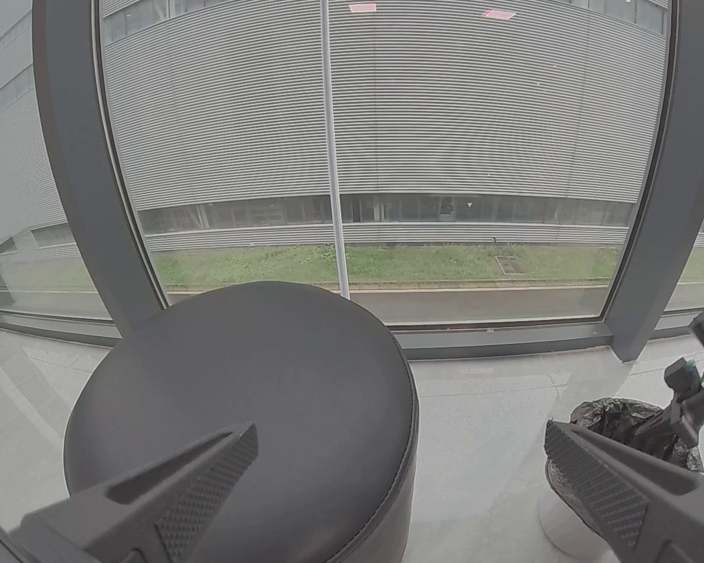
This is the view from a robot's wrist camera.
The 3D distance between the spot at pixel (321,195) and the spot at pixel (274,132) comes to 17 centimeters.
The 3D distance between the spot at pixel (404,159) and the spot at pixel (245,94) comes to 36 centimeters.
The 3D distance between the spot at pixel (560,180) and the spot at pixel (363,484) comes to 74 centimeters.
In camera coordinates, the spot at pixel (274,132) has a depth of 60 centimeters.
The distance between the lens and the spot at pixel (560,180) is 59 centimeters.
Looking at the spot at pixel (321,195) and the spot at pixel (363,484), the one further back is the spot at pixel (321,195).
